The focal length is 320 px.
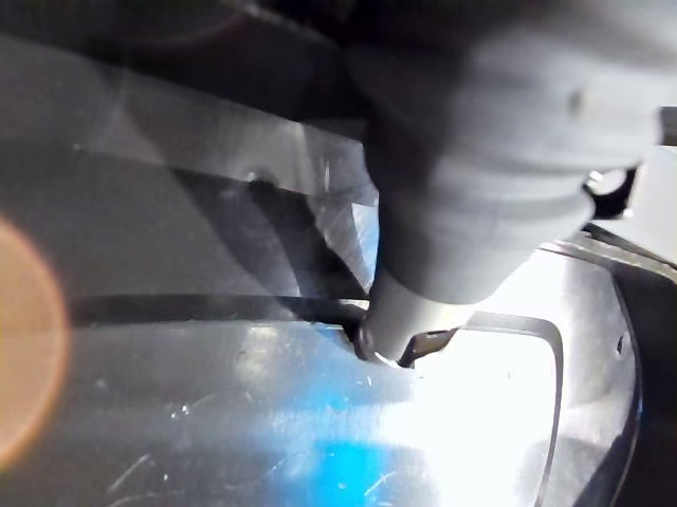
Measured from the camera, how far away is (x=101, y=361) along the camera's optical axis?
0.369 ft

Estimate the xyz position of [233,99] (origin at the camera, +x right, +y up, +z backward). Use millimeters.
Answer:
(-55, 79, -155)

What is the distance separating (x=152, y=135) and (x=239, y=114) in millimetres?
33

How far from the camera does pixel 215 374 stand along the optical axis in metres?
0.127

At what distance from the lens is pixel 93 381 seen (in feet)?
0.366

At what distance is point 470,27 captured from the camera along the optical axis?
88 millimetres

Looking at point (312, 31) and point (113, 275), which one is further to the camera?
point (113, 275)

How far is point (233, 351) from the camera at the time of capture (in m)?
0.129

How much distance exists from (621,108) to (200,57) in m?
0.160

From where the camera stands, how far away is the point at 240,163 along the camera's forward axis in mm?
133

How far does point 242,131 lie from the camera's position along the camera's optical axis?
0.427ft

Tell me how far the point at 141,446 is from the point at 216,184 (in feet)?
0.339

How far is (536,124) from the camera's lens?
0.317ft

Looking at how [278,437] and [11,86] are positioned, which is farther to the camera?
[278,437]

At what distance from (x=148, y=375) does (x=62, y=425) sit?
0.029 metres

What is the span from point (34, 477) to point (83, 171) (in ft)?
0.344

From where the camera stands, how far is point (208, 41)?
0.084m

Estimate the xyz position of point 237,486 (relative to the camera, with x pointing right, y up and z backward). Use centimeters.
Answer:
(-4.6, -9.4, -13.4)

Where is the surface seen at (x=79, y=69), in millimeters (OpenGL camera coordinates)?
(-89, 64, -106)

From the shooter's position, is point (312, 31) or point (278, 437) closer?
point (312, 31)

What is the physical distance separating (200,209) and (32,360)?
0.073m
